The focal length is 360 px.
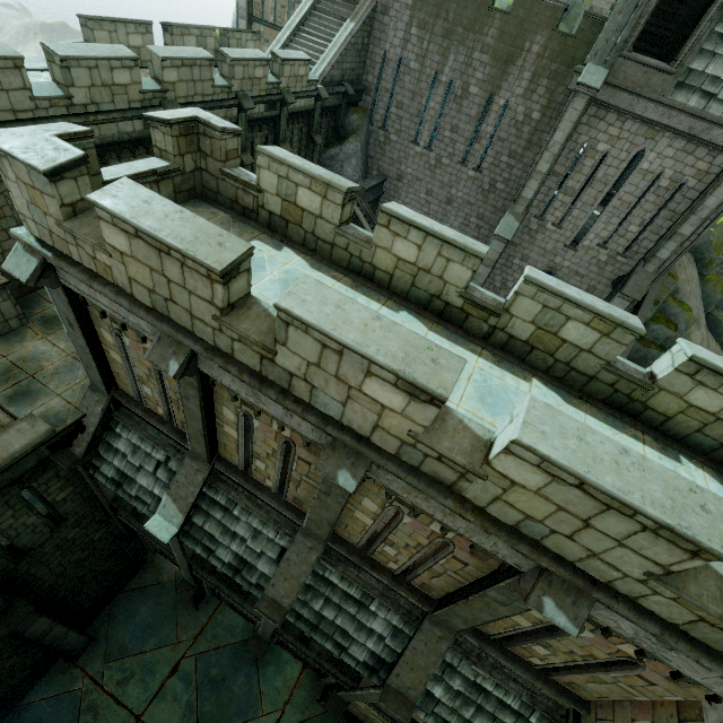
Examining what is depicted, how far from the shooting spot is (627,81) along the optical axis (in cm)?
1414

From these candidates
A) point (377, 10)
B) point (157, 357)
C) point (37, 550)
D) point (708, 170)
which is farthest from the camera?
point (377, 10)

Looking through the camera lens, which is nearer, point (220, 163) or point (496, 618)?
point (496, 618)

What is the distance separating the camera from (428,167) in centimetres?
2250

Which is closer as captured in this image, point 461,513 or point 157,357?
point 461,513

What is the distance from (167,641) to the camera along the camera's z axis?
14.1 metres

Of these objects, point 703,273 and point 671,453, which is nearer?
point 671,453

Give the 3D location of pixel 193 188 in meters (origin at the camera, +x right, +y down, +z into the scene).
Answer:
(-3.72, -3.84, 8.01)

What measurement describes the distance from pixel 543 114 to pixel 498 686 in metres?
23.4

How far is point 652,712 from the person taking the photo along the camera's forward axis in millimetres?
6086

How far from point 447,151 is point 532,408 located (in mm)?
22237

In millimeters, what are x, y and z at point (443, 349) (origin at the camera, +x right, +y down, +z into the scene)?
(943, -137, 4160)

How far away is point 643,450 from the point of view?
20.4 feet

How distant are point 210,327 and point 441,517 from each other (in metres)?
4.29

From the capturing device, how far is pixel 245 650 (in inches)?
571

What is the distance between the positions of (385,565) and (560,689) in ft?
13.2

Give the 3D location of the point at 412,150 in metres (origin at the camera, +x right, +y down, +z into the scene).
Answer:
(3.19, -13.07, 22.42)

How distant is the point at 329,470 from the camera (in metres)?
5.02

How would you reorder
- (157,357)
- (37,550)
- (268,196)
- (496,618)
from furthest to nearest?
(37,550) → (268,196) → (496,618) → (157,357)

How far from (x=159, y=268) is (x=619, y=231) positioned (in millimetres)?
19955

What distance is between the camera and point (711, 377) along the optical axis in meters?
5.66

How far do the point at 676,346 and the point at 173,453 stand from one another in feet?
36.0

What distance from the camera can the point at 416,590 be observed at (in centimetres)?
765
